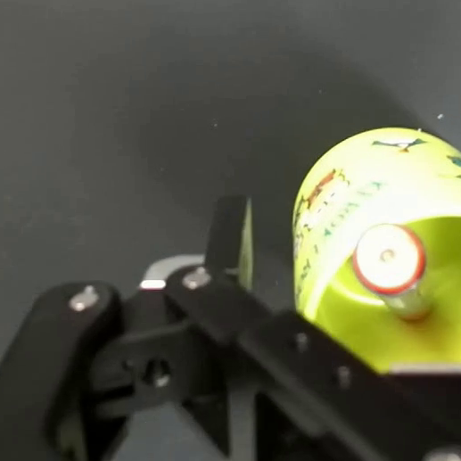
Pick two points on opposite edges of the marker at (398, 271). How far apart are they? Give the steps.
Real size ≈ 1.7 cm
Edge pixels: (355, 275), (424, 270)
Size in the image = √((424 - 355)² + (275 - 270)²) = 69 px
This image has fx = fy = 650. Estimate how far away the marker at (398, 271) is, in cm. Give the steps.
Distance from the camera = focal length · real size / size in the image = 650 · 1.7 / 69 = 16.0 cm
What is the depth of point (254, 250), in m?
0.289
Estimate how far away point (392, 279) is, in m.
0.163
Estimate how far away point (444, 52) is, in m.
0.267
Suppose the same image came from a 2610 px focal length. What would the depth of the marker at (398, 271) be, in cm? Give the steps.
Distance from the camera = focal length · real size / size in the image = 2610 · 1.7 / 69 = 64.3 cm
